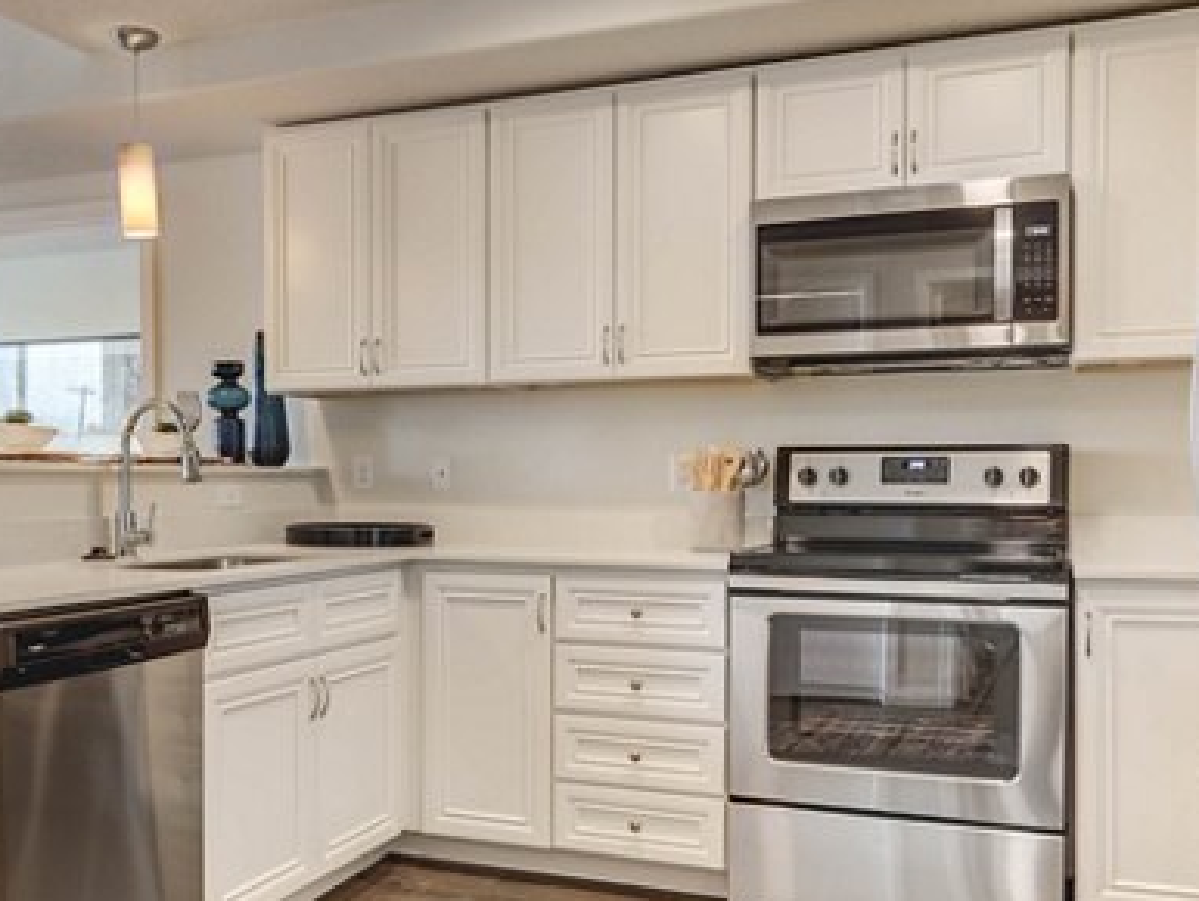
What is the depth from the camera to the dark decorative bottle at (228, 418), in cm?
420.3
